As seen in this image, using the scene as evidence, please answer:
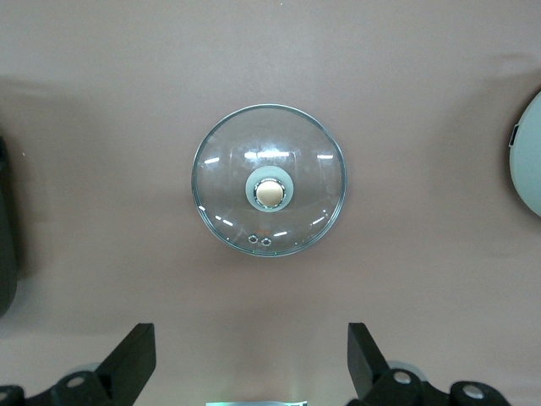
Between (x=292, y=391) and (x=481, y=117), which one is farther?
(x=292, y=391)

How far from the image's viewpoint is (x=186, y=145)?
498 millimetres

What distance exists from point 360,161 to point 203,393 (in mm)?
512

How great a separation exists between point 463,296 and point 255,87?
1.633 feet

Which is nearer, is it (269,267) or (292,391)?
(269,267)

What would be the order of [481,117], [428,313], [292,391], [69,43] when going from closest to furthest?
1. [69,43]
2. [481,117]
3. [428,313]
4. [292,391]

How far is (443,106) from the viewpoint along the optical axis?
1.602 feet

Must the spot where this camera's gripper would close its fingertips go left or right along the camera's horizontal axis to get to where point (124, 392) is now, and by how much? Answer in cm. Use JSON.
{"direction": "left", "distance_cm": 4.5}

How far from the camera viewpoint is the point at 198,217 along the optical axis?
528 millimetres

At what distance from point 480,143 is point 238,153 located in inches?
14.74

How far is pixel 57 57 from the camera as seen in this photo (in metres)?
0.464

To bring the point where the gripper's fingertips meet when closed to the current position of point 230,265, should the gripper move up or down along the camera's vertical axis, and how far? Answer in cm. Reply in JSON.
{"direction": "down", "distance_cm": 3.6}

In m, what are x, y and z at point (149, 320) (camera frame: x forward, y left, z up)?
(0.573, 0.218, -0.199)

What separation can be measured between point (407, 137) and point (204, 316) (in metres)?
0.449

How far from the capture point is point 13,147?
0.495 meters

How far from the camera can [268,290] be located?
0.562m

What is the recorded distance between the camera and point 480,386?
0.096 metres

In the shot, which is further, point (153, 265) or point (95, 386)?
point (153, 265)

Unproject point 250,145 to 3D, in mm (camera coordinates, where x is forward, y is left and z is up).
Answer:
(500, 34, 94)

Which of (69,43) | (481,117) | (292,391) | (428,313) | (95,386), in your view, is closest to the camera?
(95,386)

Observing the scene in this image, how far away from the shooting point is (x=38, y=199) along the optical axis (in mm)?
515

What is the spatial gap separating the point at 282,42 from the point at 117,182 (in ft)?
1.072

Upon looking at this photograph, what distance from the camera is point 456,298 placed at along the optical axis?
0.570 meters

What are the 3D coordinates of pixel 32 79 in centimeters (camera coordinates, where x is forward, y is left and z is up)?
(47.1, 34.9, 18.4)

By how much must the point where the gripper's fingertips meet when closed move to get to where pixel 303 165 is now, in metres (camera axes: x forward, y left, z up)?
(0.345, -0.057, 0.126)

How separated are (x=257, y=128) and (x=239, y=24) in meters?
0.145

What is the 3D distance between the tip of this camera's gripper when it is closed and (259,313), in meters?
0.427
